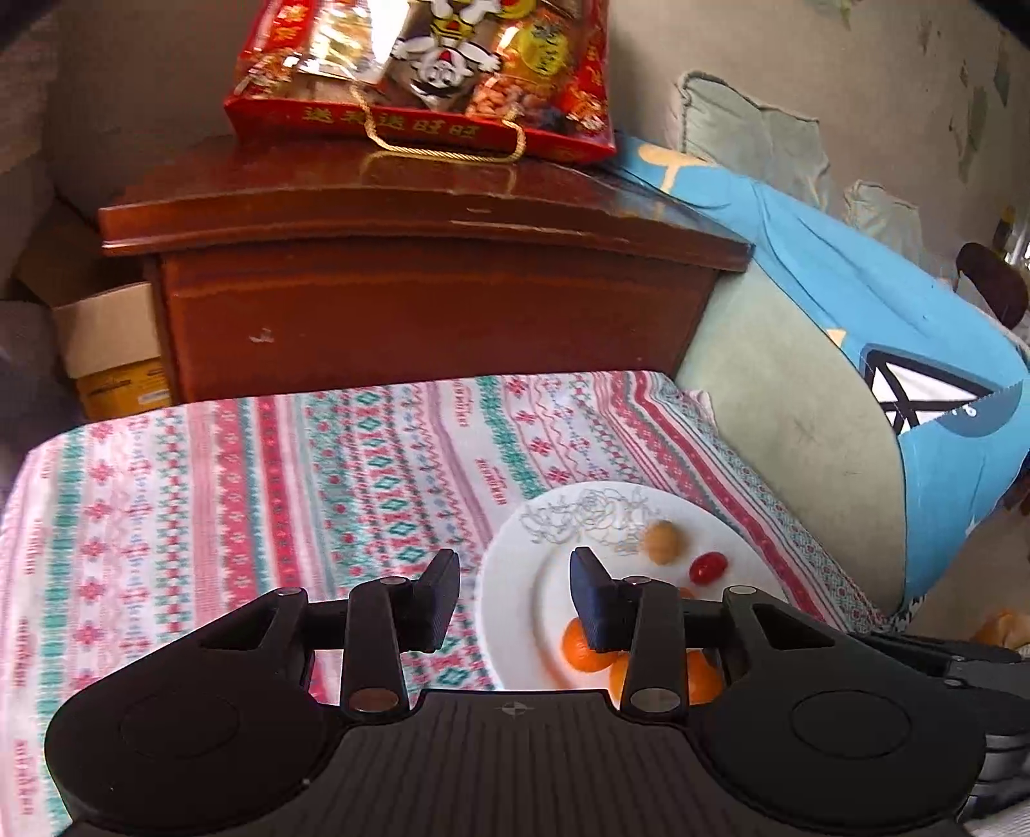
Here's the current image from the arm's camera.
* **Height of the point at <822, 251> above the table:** 8 inches.
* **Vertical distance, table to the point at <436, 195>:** 7 inches.
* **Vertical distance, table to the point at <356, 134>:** 7 inches.
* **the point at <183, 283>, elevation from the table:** 4 inches.
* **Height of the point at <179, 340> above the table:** 3 inches.
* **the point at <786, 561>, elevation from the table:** 0 inches.
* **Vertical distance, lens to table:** 9 inches.
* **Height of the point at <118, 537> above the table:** 0 inches.
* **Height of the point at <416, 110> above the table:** 8 inches.
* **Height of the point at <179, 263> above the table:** 5 inches.
